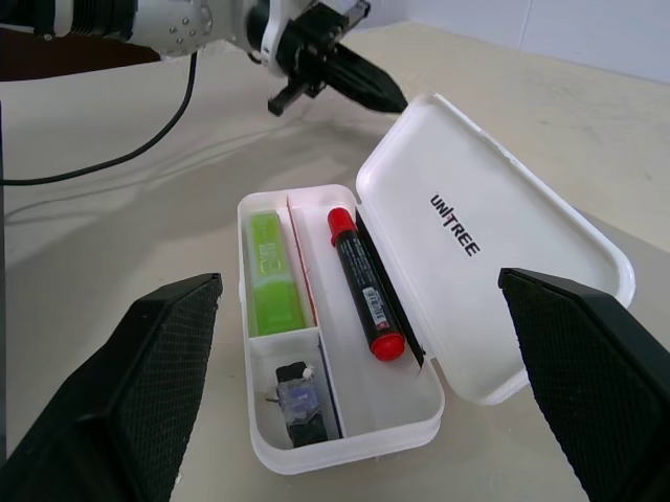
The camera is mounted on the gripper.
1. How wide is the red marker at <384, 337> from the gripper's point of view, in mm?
about 17 mm
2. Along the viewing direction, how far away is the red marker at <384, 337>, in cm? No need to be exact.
about 21 cm
